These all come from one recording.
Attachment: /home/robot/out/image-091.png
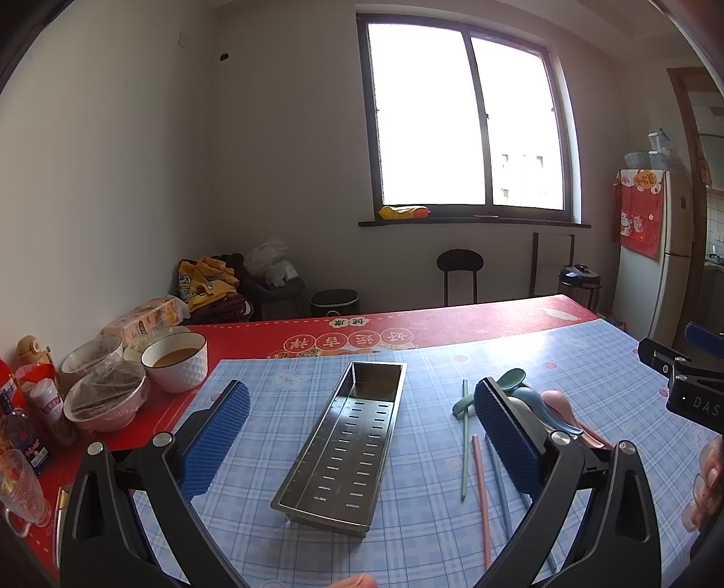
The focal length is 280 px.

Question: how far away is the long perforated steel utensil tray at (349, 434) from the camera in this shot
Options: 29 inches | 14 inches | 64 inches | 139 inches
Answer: 14 inches

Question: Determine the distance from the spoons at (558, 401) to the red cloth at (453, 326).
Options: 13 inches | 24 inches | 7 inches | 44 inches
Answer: 13 inches

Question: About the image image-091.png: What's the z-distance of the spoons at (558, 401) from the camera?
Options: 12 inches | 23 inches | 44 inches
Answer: 12 inches

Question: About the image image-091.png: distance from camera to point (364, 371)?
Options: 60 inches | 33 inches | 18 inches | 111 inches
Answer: 18 inches

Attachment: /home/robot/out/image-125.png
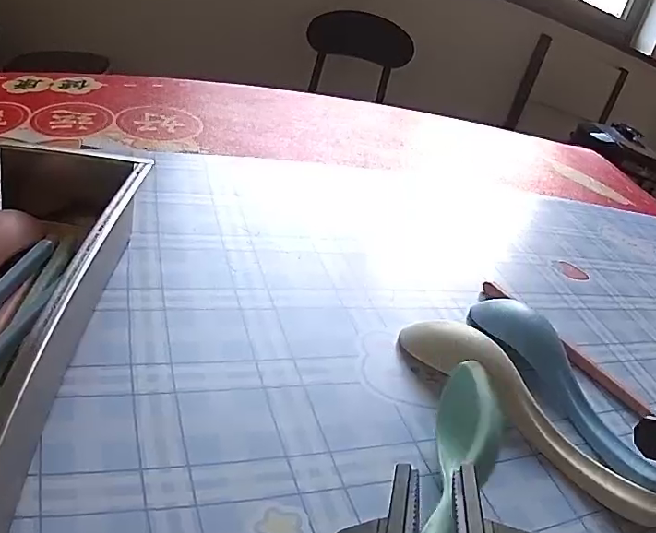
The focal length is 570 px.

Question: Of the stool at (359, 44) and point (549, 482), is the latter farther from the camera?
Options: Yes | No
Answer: No

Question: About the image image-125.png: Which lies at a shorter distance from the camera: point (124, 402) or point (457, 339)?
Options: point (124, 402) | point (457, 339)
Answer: point (124, 402)

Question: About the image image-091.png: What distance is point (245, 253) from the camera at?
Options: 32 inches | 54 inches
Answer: 54 inches

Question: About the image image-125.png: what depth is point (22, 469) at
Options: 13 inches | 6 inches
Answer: 6 inches

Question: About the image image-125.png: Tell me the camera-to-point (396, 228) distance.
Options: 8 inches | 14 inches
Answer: 14 inches

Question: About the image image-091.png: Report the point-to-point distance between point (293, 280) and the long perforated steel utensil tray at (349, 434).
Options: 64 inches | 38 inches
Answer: 38 inches

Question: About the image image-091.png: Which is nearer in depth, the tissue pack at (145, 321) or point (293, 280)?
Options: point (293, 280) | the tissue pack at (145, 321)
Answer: the tissue pack at (145, 321)

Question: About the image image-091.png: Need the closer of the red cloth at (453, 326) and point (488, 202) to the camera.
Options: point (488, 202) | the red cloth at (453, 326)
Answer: the red cloth at (453, 326)

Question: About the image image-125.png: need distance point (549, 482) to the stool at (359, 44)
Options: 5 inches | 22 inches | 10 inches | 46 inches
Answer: 46 inches

